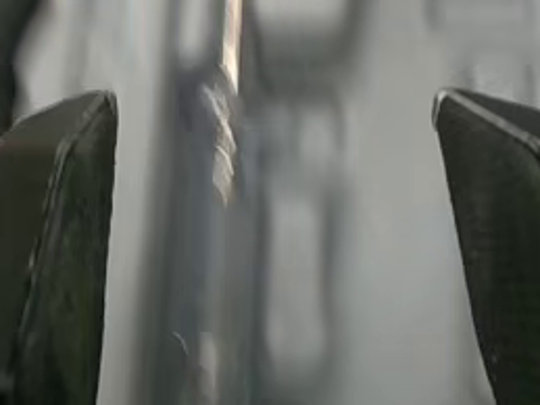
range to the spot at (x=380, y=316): 0.140 metres
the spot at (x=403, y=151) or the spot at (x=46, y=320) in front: The spot at (x=46, y=320)
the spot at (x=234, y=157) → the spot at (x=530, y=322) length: 0.068 metres
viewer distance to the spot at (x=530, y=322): 0.079 metres
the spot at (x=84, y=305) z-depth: 0.080 metres
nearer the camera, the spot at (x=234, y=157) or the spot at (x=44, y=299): The spot at (x=44, y=299)
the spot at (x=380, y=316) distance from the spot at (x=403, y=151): 0.028 metres
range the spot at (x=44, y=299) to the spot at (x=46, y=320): 0.002 metres
